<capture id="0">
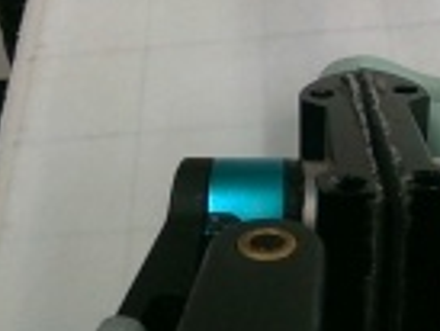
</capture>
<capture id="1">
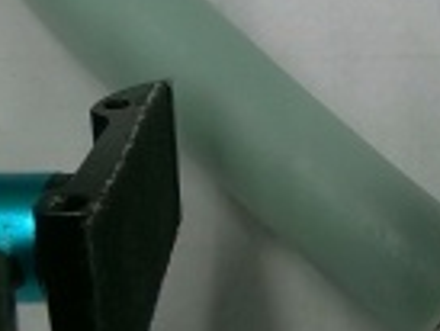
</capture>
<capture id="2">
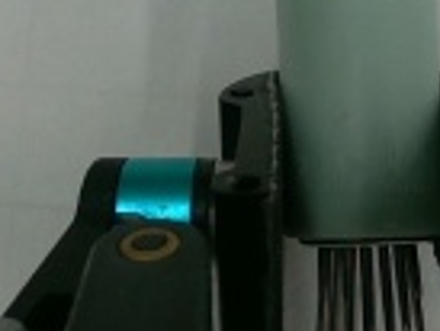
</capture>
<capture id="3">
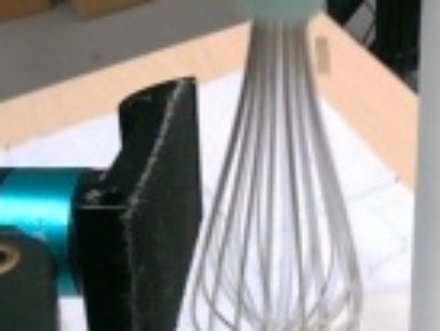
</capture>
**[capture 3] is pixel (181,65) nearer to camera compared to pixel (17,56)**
yes

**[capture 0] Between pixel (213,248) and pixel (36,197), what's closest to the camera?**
pixel (213,248)

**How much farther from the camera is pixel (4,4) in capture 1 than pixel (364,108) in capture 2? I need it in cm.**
6.7 centimeters

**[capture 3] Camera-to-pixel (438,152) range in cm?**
20.3 centimeters

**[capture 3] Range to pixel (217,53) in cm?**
70.7 centimeters

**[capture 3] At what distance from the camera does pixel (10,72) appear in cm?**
188.9 centimeters

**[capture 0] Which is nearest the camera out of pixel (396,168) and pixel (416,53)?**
pixel (396,168)

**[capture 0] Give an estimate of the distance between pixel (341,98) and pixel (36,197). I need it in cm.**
6.0 centimeters

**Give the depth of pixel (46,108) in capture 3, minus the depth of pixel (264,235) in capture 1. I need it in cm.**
53.7 centimeters

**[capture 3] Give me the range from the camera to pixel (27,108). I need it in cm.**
67.4 centimeters

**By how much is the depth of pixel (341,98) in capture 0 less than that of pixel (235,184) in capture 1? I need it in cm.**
3.0 centimeters

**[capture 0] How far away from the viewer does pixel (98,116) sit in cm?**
13.3 centimeters

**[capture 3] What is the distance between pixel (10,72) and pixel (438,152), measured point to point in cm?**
181.1 centimeters

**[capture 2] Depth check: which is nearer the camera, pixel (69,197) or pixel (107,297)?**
pixel (107,297)

